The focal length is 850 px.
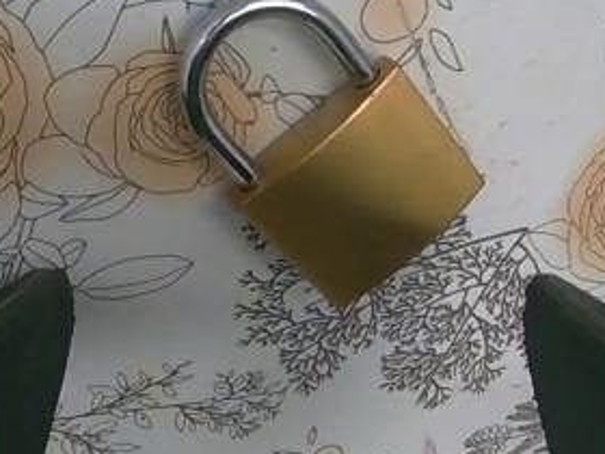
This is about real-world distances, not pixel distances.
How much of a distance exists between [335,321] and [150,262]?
4.2 centimetres

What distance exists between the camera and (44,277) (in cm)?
14.4

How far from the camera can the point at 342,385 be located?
0.18 m

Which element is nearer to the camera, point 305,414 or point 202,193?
point 202,193

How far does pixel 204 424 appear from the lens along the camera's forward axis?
178mm

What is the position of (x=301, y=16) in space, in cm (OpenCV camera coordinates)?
(0.0, -3.5, 14.0)

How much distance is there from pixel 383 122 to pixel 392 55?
1.4 centimetres

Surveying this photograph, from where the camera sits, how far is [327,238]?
152 millimetres

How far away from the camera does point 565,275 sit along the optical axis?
0.19 meters

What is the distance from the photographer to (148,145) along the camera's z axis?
0.14m

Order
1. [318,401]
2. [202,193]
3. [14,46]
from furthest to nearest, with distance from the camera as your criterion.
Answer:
1. [318,401]
2. [202,193]
3. [14,46]

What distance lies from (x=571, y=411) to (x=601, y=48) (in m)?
0.07

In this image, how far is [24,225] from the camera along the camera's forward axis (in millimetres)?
144

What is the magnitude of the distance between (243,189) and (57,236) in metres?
0.03

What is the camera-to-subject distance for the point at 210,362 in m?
0.17

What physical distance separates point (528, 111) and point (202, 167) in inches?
2.55

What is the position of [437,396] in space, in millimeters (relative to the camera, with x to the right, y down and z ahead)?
(31, 39, 196)

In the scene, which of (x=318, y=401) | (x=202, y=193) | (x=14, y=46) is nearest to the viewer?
(x=14, y=46)

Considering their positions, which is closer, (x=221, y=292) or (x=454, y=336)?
(x=221, y=292)

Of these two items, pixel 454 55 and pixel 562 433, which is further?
pixel 454 55

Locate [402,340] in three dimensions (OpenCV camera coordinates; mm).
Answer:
(22, 24, 184)

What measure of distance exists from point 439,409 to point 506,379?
1.7 cm

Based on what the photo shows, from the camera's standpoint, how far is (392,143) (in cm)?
14.7
